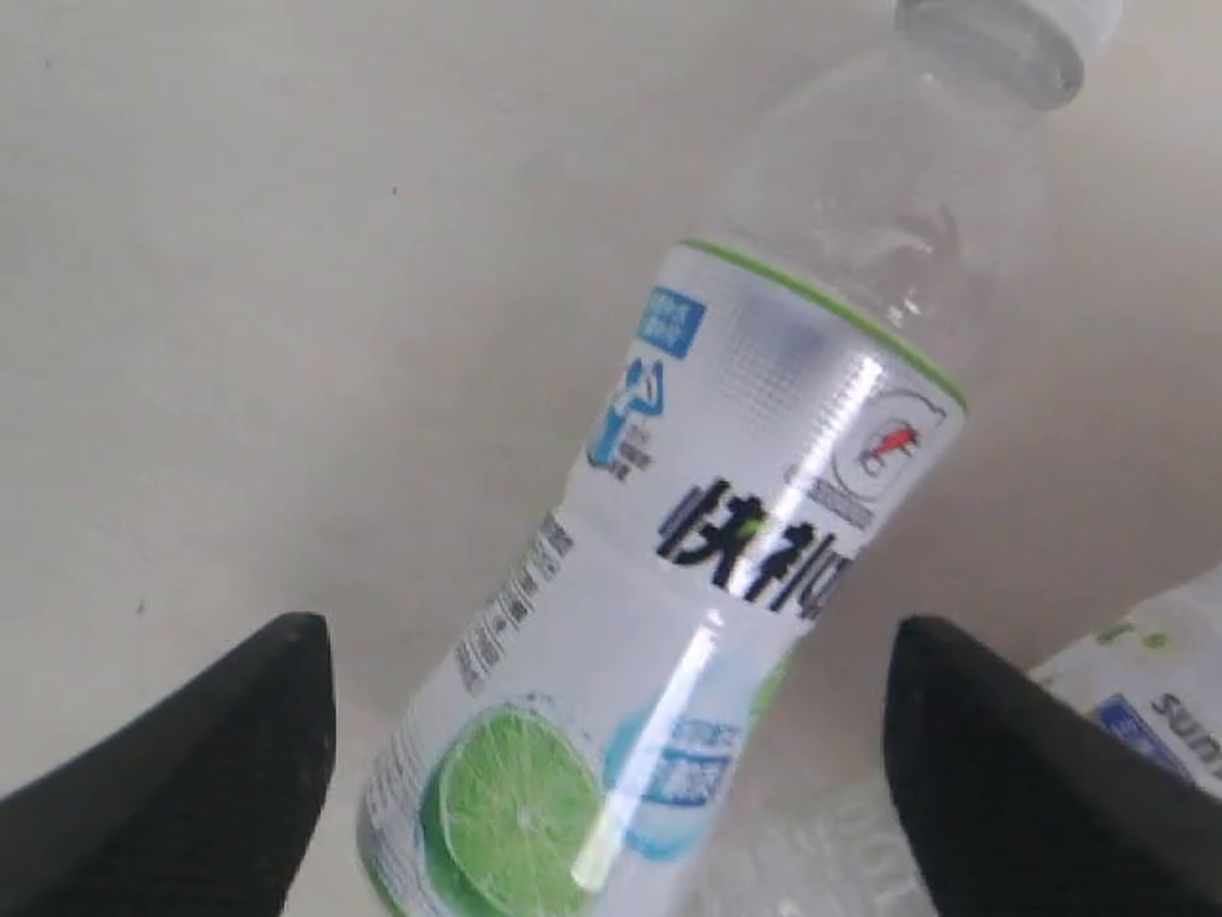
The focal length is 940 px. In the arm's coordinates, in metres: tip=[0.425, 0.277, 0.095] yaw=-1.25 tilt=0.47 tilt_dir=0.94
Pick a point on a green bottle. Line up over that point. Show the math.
Green bottle: at (762, 518)
Going straight down, the gripper lands at: (697, 608)
Error right in the picture ~ 0.012 m
Error up in the picture ~ 0.017 m
Picture right, in the arm's axes = (cos(yaw), sin(yaw)) = (cos(-1.25), sin(-1.25)) = (0.315, -0.949)
Picture up, in the arm's axes = (-sin(yaw), cos(yaw)) = (0.949, 0.315)
Move = error right * picture right + error up * picture up = 0.012 * (0.315, -0.949) + 0.017 * (0.949, 0.315) = (0.020, -0.006) m
Target = tip + move = (0.425, 0.277) + (0.020, -0.006) = (0.445, 0.271) m
Distance to move = sqrt(0.020**2 + (-0.006)**2) = 0.021 m
Already lined up (within 0.02 m)? 0.021 >= 0.02, so no
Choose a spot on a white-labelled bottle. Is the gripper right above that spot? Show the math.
White-labelled bottle: at (1167, 690)
Going straight down, the gripper lands at: (697, 608)
Error right in the picture ~ 0.080 m
Error up in the picture ~ -0.010 m
Picture right, in the arm's axes = (cos(yaw), sin(yaw)) = (cos(-1.25), sin(-1.25)) = (0.315, -0.949)
Picture up, in the arm's axes = (-sin(yaw), cos(yaw)) = (0.949, 0.315)
Move = error right * picture right + error up * picture up = 0.080 * (0.315, -0.949) + (-0.010) * (0.949, 0.315) = (0.016, -0.079) m
Target = tip + move = (0.425, 0.277) + (0.016, -0.079) = (0.441, 0.198) m
Distance to move = sqrt(0.016**2 + (-0.079)**2) = 0.081 m
Lined up (within 0.02 m)? 0.081 >= 0.02, so no
